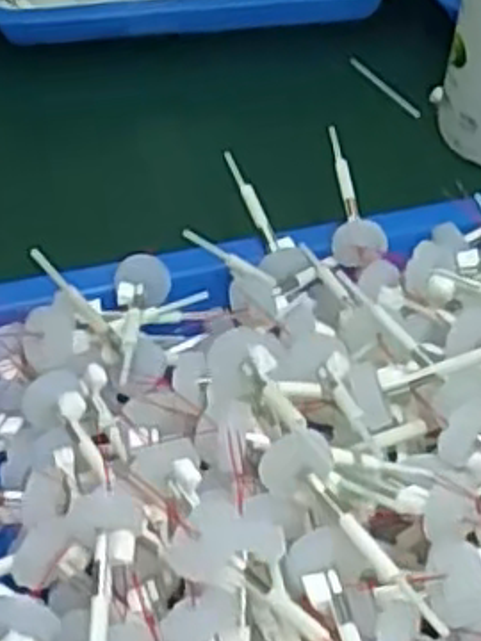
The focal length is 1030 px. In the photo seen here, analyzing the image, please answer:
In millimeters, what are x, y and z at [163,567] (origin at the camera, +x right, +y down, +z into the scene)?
(-22, 70, 304)

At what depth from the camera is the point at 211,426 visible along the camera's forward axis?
312 millimetres

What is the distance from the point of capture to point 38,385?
35.2 cm

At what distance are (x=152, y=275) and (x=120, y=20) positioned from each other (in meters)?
0.22

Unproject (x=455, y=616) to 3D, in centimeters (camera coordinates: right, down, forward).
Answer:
(5.5, 7.5, 27.6)

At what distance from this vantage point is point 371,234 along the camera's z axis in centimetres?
39.9

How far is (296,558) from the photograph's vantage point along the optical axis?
290 mm

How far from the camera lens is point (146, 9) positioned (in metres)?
0.55

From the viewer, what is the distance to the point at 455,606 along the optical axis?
27.6 centimetres

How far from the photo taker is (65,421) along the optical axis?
1.145ft

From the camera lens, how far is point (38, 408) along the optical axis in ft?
1.16

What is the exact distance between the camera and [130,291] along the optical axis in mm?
387

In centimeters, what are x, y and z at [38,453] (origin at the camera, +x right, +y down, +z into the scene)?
(-6.8, 4.4, 35.2)
